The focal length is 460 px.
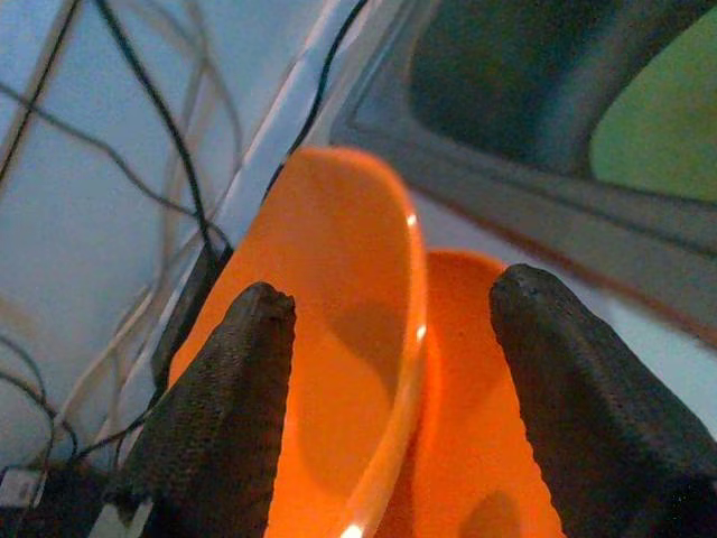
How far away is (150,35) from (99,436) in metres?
0.39

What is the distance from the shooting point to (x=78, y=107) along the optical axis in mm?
332

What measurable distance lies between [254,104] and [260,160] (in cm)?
4.9

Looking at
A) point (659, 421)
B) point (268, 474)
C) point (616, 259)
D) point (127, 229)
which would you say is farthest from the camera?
point (127, 229)

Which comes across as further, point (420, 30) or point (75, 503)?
point (75, 503)

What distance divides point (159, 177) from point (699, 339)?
1.246 feet

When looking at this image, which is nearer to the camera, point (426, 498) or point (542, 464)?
point (542, 464)

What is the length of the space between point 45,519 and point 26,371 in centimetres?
13.1

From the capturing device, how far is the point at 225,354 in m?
0.07

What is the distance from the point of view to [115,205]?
0.38 m

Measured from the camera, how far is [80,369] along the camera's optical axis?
1.427ft

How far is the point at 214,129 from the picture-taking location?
39.0 centimetres

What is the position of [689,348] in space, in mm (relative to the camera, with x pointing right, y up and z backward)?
(85, -20, -117)

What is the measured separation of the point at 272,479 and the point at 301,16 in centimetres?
39.9

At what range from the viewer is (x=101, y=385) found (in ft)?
1.48

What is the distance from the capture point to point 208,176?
40.1 centimetres

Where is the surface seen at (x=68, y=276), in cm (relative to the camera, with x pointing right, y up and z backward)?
(-25.4, -0.4, -39.0)

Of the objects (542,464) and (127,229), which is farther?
(127,229)

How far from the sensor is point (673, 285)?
126mm

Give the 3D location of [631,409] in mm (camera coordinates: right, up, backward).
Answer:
(36, -18, -61)

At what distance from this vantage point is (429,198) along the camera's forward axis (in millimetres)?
241

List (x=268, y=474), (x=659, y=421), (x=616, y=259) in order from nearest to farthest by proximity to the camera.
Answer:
(x=659, y=421)
(x=268, y=474)
(x=616, y=259)

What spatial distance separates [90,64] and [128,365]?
0.28 m
